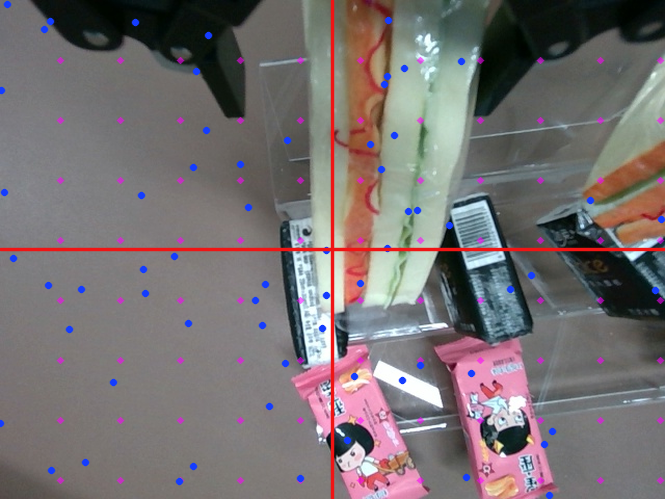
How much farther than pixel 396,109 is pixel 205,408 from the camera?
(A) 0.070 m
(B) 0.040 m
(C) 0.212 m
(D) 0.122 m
C
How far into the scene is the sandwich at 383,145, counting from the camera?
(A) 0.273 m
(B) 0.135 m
B
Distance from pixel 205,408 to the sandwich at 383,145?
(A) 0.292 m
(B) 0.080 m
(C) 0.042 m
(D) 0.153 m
A
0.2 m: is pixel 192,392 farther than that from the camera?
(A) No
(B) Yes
B
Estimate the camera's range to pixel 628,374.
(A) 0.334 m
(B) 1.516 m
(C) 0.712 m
A
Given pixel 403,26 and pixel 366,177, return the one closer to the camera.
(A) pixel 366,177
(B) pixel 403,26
B
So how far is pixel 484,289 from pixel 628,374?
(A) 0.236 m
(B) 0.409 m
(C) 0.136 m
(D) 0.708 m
A
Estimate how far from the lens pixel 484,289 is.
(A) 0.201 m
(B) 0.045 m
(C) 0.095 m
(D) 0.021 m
A
